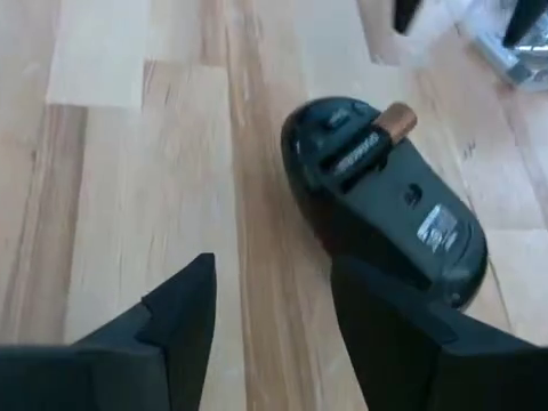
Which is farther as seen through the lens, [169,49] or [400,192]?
[169,49]

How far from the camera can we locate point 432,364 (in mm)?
63

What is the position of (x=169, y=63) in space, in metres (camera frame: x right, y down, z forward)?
(-0.058, -0.078, 0.200)

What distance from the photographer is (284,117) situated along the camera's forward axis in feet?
0.685

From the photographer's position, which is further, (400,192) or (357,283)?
(400,192)

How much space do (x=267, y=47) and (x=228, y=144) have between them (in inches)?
3.07

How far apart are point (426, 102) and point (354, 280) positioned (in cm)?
19.8

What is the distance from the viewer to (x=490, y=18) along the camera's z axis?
0.974 feet

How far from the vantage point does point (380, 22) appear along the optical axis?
0.271 m

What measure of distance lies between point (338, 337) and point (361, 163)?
0.256ft

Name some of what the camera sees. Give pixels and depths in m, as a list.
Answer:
- copper-ended battery (392, 120): 0.159 m

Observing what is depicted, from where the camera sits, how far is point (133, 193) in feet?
0.537

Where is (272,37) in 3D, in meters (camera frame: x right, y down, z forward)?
(-0.002, -0.106, 0.233)

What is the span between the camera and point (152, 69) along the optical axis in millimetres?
195

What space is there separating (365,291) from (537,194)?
0.716ft

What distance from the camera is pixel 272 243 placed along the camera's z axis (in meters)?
0.176

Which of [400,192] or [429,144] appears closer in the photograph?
[400,192]

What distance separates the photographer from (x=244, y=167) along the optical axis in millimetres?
188
